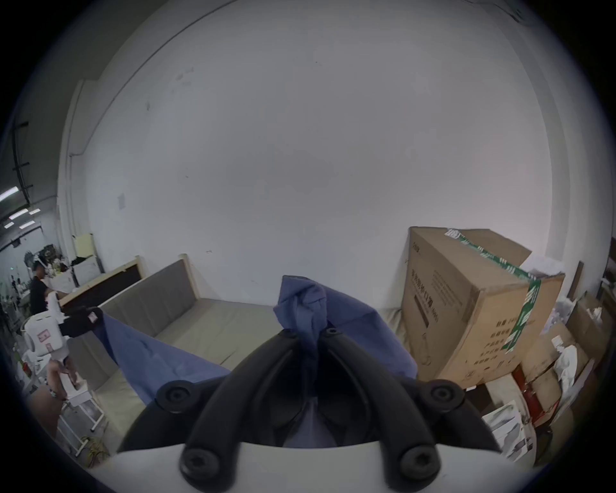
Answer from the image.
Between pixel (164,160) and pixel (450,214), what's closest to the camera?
In the depth comparison of pixel (164,160) and pixel (450,214), the closer one is pixel (450,214).
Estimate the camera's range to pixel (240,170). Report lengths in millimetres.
The distance from the camera to pixel (240,170) is 935 millimetres.
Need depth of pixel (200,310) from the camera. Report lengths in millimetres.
Pixel (200,310) has a depth from the camera of 1133 millimetres.
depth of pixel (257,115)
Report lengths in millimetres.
The distance from the camera to pixel (257,115) comes out to 816 millimetres.
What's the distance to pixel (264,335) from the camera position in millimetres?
Pixel (264,335) has a depth from the camera of 889 millimetres.
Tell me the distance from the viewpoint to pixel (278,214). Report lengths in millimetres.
Along the camera's viewing axis, pixel (278,214) is 975 millimetres out.
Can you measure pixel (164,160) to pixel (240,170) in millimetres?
From pixel (164,160) to pixel (240,170) it is 769 millimetres.
